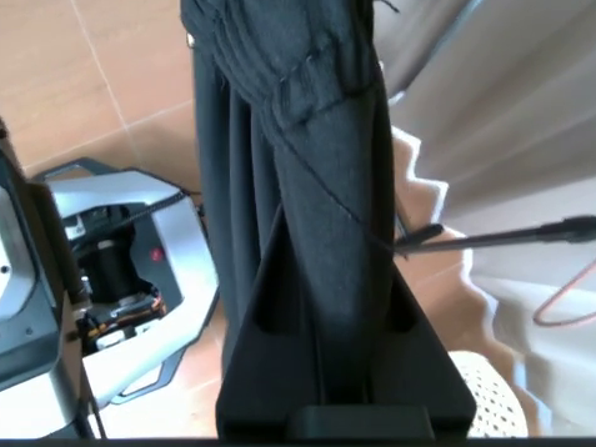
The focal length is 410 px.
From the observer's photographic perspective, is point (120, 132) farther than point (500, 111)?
Yes

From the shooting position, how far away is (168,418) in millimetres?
1215

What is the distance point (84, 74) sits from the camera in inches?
50.80

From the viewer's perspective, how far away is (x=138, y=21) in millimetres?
1323

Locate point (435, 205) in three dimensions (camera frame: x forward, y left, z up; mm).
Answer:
(1332, -447, 58)

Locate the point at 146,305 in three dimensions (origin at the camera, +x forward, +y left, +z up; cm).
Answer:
(106.6, 40.6, -22.0)

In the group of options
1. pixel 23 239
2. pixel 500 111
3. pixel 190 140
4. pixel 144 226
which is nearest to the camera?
pixel 23 239

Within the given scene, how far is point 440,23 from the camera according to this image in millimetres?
904

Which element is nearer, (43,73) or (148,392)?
(148,392)

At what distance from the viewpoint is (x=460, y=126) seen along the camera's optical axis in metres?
1.035

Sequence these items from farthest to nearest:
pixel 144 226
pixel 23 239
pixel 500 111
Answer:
pixel 144 226 > pixel 500 111 > pixel 23 239

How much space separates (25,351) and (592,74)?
0.863 metres

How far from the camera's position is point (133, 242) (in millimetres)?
1065

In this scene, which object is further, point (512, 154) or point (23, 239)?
point (512, 154)

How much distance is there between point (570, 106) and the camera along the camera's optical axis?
738 millimetres

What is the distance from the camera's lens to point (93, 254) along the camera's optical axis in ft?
3.504

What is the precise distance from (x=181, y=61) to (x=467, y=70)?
0.891 meters

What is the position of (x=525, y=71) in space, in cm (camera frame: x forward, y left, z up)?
(77.7, -43.4, 29.0)

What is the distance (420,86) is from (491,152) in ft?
0.814

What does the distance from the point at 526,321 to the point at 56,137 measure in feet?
4.972

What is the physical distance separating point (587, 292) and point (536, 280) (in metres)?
0.148

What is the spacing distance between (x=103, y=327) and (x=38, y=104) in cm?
77.0

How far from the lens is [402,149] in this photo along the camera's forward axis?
4.409 ft
